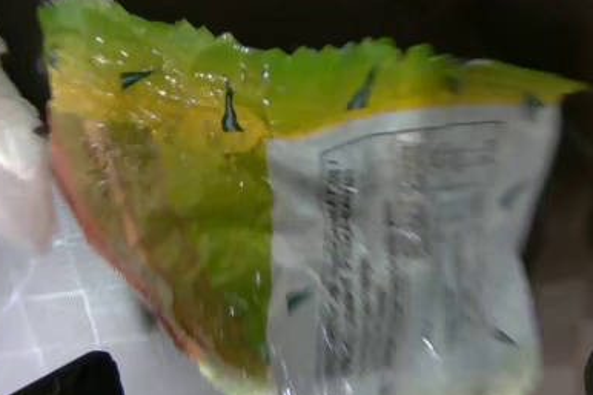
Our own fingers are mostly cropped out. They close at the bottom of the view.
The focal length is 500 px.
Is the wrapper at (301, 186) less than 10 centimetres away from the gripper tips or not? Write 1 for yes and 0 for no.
1
